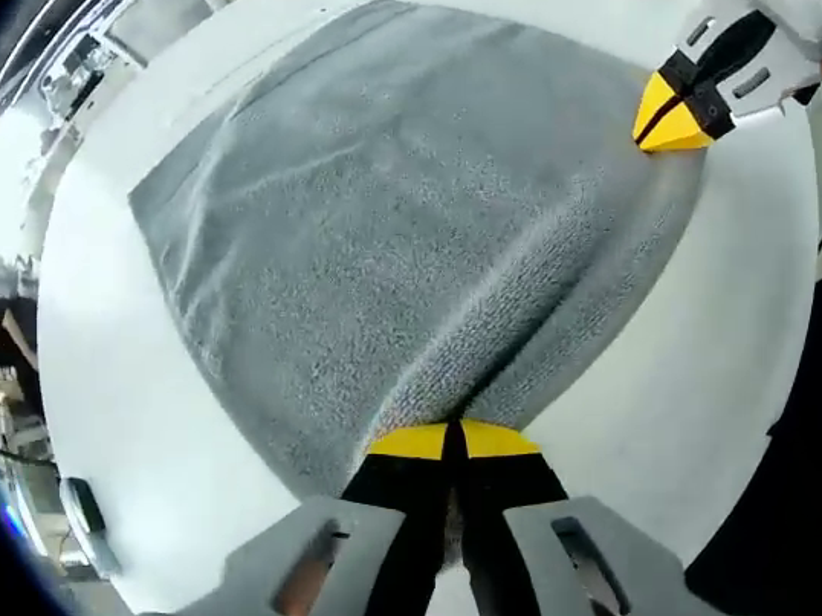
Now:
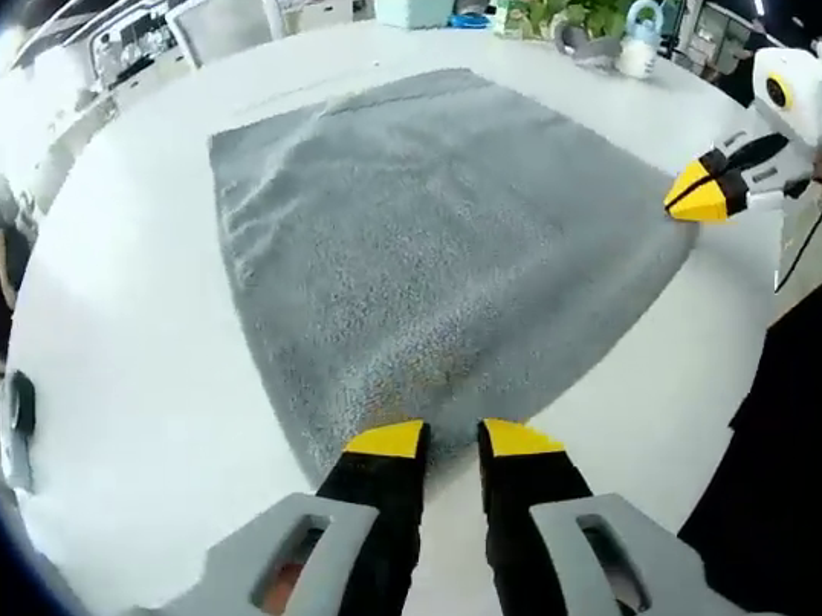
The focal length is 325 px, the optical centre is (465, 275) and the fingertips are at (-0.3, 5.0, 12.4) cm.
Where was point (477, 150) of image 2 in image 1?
[422, 102]
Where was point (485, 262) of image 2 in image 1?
[474, 263]
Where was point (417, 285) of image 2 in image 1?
[404, 322]
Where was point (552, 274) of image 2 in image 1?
[552, 253]
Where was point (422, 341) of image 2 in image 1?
[412, 391]
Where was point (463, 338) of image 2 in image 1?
[460, 373]
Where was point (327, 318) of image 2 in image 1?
[319, 396]
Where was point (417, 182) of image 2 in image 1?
[362, 171]
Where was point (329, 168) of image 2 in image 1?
[258, 188]
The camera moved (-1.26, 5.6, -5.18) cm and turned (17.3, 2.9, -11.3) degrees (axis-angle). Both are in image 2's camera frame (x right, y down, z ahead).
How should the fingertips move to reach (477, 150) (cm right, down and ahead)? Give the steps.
Match in image 1: (422, 102)
Lens distortion: large, but it mostly cancels out here
With the camera's turn undone = (422, 102) rotated by (-17.3, -2.9, 11.3) degrees = (433, 206)
Disparity in y = 206 - 150 = 56 px
Pixels from centre = 206 - 275 = -69 px
Depth = (focal length * move down - pixels from centre * move ahead) / disparity = (325 * 5.6 - (-69) * (-5.18)) / 56 = (1820 - 357.42) / 56 = 1462.58 / 56 = 26.1 cm
Right of the camera: about 1.0 cm
Down from the camera: about -10.6 cm
Offset = (right, down, depth) - fingertips = (1.0, -10.6, 26.1) - (-0.3, 5.0, 12.4) = (1.3, -15.6, 13.7) cm
Between the fingers? no
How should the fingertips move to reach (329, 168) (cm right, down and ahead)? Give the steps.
Match in image 1: (258, 188)
Lens distortion: large, but it mostly cancels out here
With the camera's turn undone = (258, 188) rotated by (-17.3, -2.9, 11.3) degrees = (257, 247)
Disparity in y = 247 - 168 = 79 px
Pixels from centre = 247 - 275 = -28 px
Depth = (focal length * move down - pixels from centre * move ahead) / disparity = (325 * 5.6 - (-28) * (-5.18)) / 79 = (1820 - 145.04) / 79 = 1674.96 / 79 = 21.2 cm
Right of the camera: about -9.9 cm
Down from the camera: about -7.8 cm
Offset = (right, down, depth) - fingertips = (-9.9, -7.8, 21.2) - (-0.3, 5.0, 12.4) = (-9.6, -12.8, 8.8) cm
Between the fingers? no
